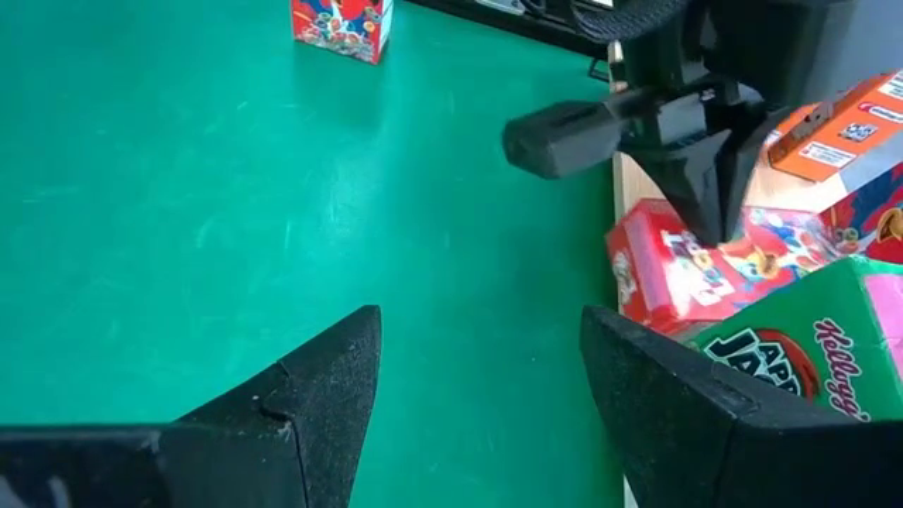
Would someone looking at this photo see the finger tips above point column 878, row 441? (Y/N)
Y
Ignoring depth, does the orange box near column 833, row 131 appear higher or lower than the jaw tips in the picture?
higher
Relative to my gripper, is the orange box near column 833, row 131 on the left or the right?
right
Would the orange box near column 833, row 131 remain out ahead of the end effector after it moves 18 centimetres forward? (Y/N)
Y
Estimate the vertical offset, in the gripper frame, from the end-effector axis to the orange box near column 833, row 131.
up by 2.2 centimetres
